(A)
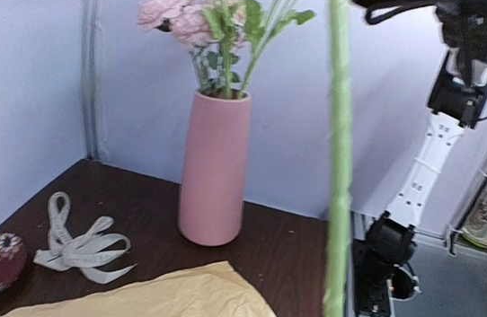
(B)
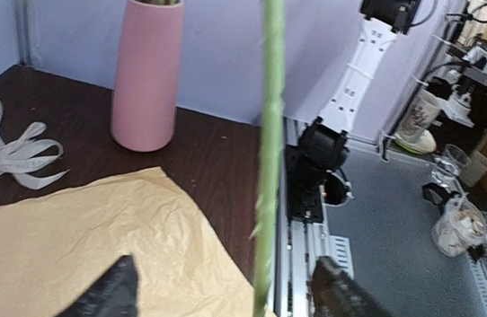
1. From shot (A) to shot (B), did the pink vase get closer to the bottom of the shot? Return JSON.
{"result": "no"}
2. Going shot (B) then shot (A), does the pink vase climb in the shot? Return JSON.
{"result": "no"}
